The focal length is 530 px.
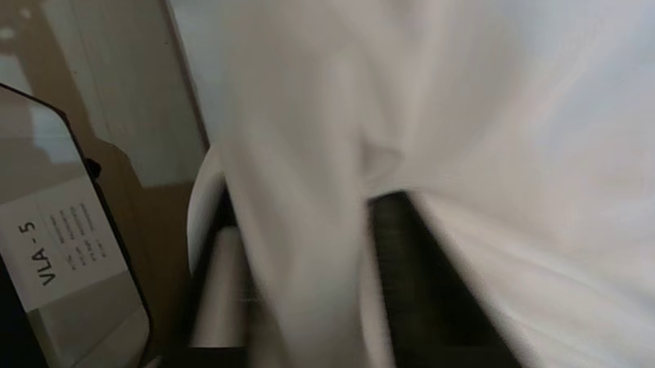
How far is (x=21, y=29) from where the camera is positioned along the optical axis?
30.15 inches

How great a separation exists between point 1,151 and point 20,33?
1.126 ft

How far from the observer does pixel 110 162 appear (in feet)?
2.566

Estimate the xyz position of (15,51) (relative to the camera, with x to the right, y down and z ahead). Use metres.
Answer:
(-0.473, -0.200, 0.765)

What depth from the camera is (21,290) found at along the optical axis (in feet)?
1.607

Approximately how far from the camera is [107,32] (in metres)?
0.793

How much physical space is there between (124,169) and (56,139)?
243mm

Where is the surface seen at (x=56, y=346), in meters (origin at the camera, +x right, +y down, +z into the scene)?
(-0.269, 0.161, 0.492)

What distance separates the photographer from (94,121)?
781 mm

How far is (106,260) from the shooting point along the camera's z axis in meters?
0.532

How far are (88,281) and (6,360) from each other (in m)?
0.104

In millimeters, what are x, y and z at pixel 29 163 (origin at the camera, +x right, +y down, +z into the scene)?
(-310, -22, 522)

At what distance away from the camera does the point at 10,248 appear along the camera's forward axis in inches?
19.48

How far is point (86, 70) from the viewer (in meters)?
0.780

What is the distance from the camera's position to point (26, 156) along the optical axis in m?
0.523
